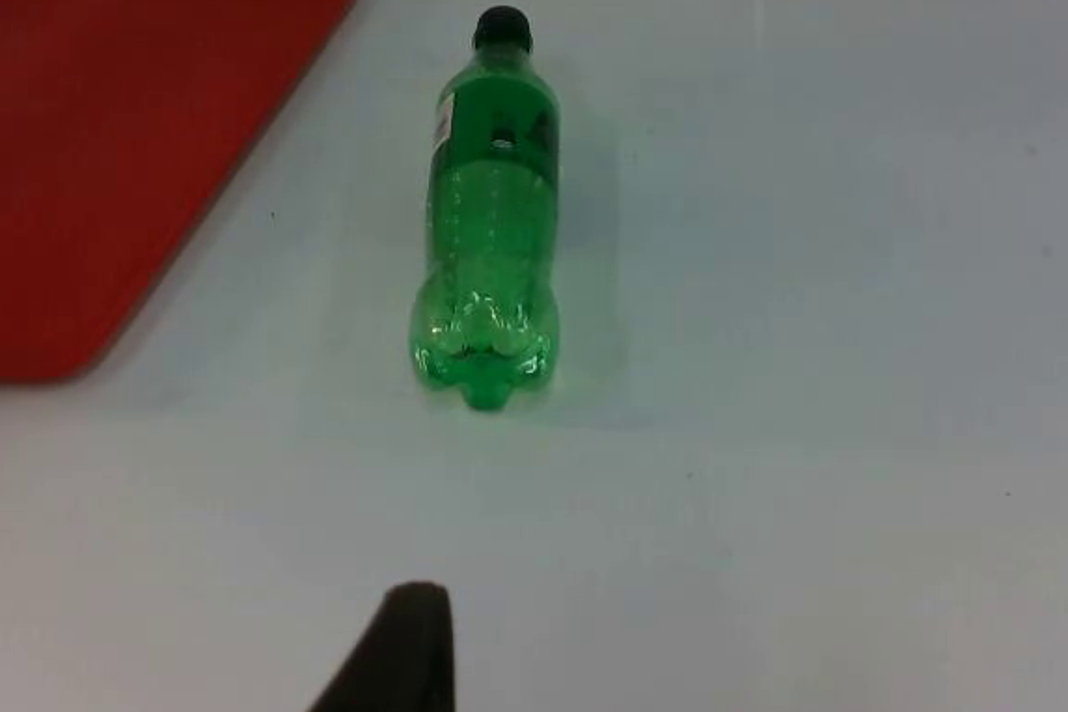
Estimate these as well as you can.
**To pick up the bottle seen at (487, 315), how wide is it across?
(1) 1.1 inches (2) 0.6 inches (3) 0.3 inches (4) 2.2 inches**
4

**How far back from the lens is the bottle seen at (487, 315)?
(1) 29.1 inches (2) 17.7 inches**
2

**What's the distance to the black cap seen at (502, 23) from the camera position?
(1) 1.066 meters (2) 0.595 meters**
2

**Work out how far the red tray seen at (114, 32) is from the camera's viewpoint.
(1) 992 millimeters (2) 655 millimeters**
2

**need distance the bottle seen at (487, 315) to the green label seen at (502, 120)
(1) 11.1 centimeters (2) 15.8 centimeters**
1

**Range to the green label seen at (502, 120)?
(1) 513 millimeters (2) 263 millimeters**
1

